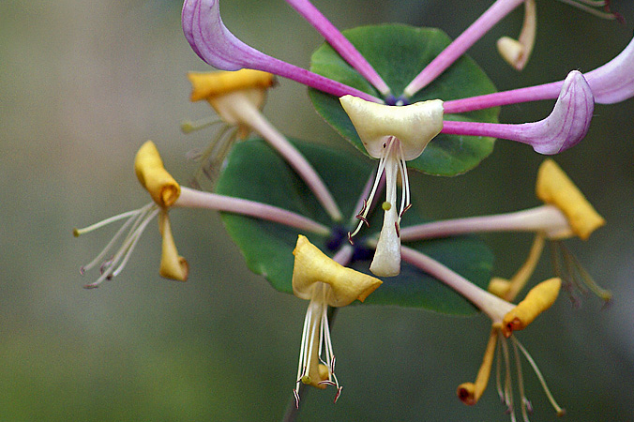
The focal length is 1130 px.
* **length (the green leaf seen at (346,189)):** 4 cm
* **less depth (the green leaf seen at (346,189) vs the curved floral tube seen at (548,128)):** the curved floral tube
* **the yellow flower seen at (392,157) depth:** 15 cm
